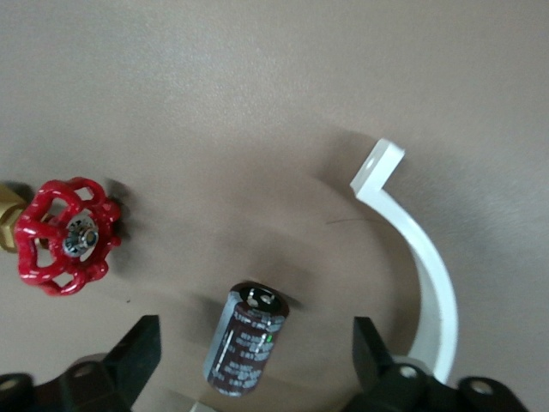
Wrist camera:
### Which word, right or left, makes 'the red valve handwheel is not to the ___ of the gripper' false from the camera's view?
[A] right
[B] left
B

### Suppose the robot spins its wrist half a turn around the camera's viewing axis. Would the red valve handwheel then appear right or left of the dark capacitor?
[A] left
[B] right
B

